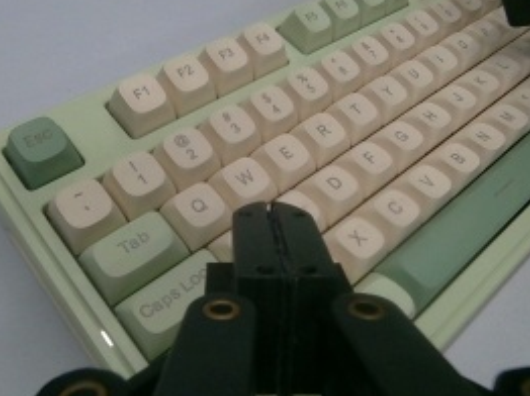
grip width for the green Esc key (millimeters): 19
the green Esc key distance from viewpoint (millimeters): 133
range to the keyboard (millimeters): 168
